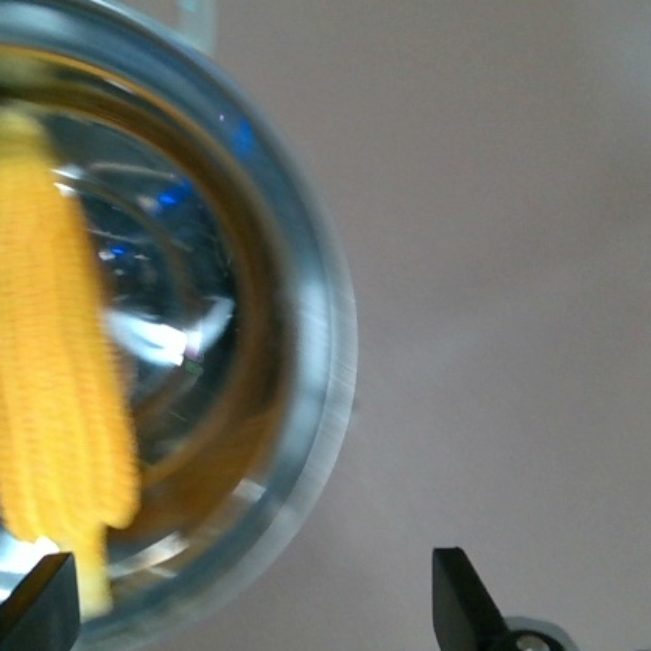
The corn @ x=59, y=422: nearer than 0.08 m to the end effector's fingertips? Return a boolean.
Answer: false
